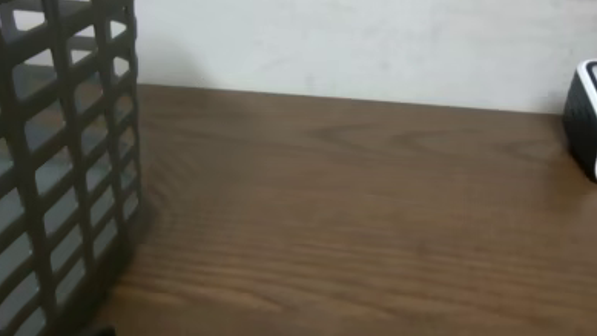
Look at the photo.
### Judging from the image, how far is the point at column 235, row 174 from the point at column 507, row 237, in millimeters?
The distance of the point at column 235, row 174 from the point at column 507, row 237 is about 246 millimeters.

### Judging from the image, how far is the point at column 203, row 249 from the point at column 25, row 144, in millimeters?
The distance of the point at column 203, row 249 from the point at column 25, row 144 is about 183 millimeters.

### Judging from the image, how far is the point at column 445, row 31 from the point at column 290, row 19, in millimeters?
The distance of the point at column 445, row 31 from the point at column 290, row 19 is about 177 millimeters.

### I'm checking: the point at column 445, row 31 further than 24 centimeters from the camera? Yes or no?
Yes

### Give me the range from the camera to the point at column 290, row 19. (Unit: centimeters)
Measured from the camera, the point at column 290, row 19 is 57.5 centimeters away.

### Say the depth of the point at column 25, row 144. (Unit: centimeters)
The point at column 25, row 144 appears at a camera distance of 21.4 centimeters.

